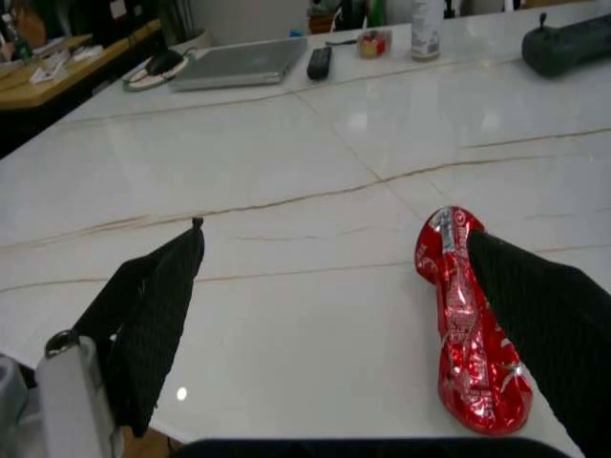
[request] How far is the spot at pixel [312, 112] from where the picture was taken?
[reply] 530 mm, roughly.
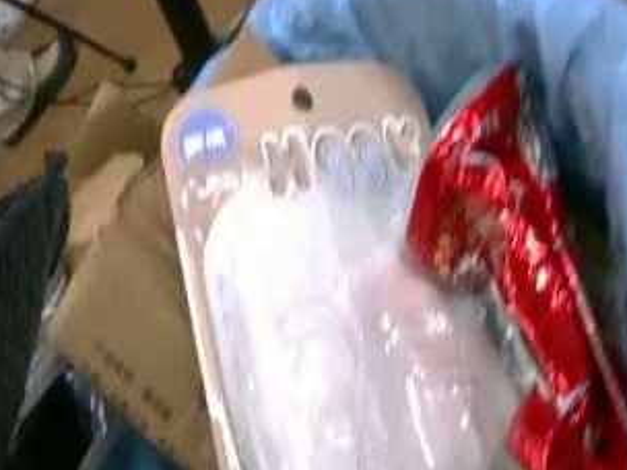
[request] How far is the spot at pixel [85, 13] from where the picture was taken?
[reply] 1892 mm, roughly.
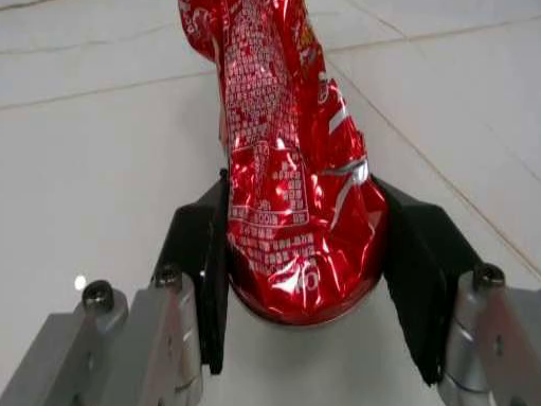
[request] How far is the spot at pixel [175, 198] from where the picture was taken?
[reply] 160 mm, roughly.
